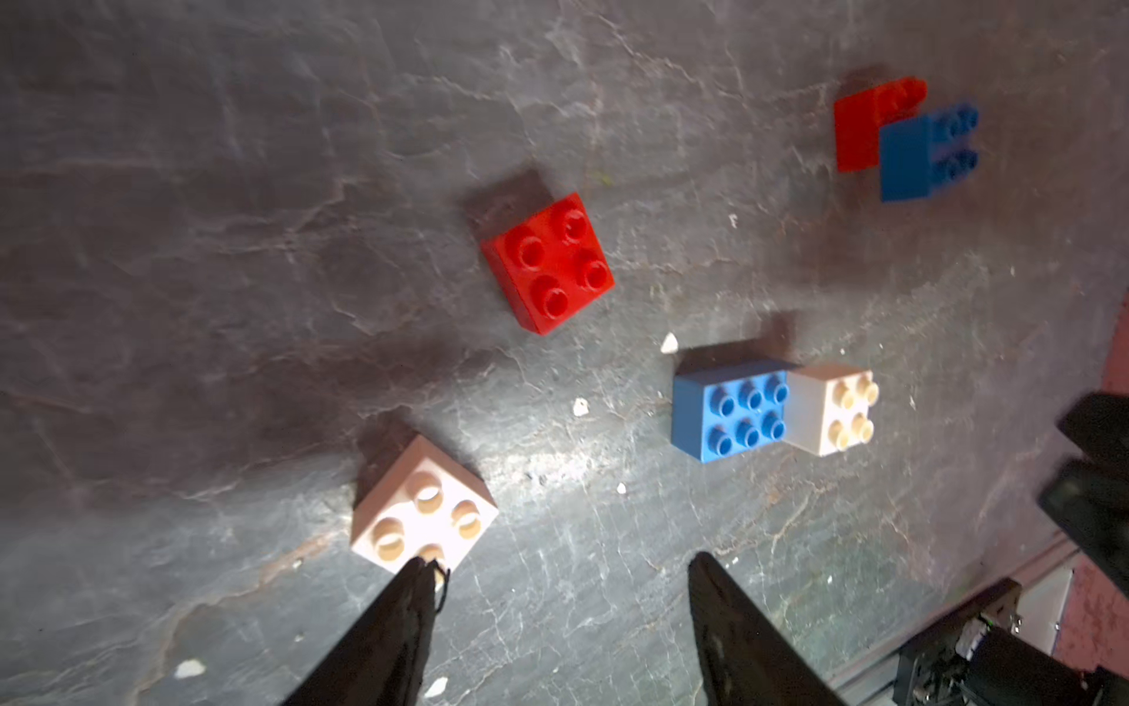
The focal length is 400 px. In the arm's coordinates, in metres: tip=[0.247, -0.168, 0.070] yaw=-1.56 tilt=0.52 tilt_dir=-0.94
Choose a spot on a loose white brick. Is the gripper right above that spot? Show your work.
Loose white brick: pixel (425, 504)
Going straight down, the gripper lands at: (492, 469)
Gap right in the image ≈ -0.027 m
Gap up in the image ≈ 0.003 m
Image right, in the arm's axes = (cos(yaw), sin(yaw)) = (cos(-1.56), sin(-1.56)) = (0.011, -1.000)
Image up, in the arm's axes = (-sin(yaw), cos(yaw)) = (1.000, 0.011)
Move = gap right × image right + gap up × image up = -0.027 × (0.011, -1.000) + 0.003 × (1.000, 0.011) = (0.003, 0.027) m
Goal = tip + move = (0.247, -0.168) + (0.003, 0.027) = (0.250, -0.141) m
Length of the move = √(0.003² + 0.027²) = 0.027 m
Lined up (within 0.02 m)? 0.027 ≥ 0.02, so no
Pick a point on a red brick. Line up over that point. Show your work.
Red brick: pixel (549, 262)
Going straight down, the gripper lands at: (492, 469)
Gap right in the image ≈ 0.014 m
Gap up in the image ≈ 0.071 m
Image right, in the arm's axes = (cos(yaw), sin(yaw)) = (cos(-1.56), sin(-1.56)) = (0.011, -1.000)
Image up, in the arm's axes = (-sin(yaw), cos(yaw)) = (1.000, 0.011)
Move = gap right × image right + gap up × image up = 0.014 × (0.011, -1.000) + 0.071 × (1.000, 0.011) = (0.071, -0.013) m
Goal = tip + move = (0.247, -0.168) + (0.071, -0.013) = (0.318, -0.181) m
Length of the move = √(0.071² + (-0.013)²) = 0.072 m
Lined up already (within 0.02 m)? 0.072 ≥ 0.02, so no
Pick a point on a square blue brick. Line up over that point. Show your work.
Square blue brick: pixel (922, 153)
Going straight down, the gripper lands at: (492, 469)
Gap right in the image ≈ 0.179 m
Gap up in the image ≈ 0.115 m
Image right, in the arm's axes = (cos(yaw), sin(yaw)) = (cos(-1.56), sin(-1.56)) = (0.011, -1.000)
Image up, in the arm's axes = (-sin(yaw), cos(yaw)) = (1.000, 0.011)
Move = gap right × image right + gap up × image up = 0.179 × (0.011, -1.000) + 0.115 × (1.000, 0.011) = (0.117, -0.178) m
Goal = tip + move = (0.247, -0.168) + (0.117, -0.178) = (0.364, -0.346) m
Length of the move = √(0.117² + (-0.178)²) = 0.213 m
Lined up already (within 0.02 m)? 0.213 ≥ 0.02, so no
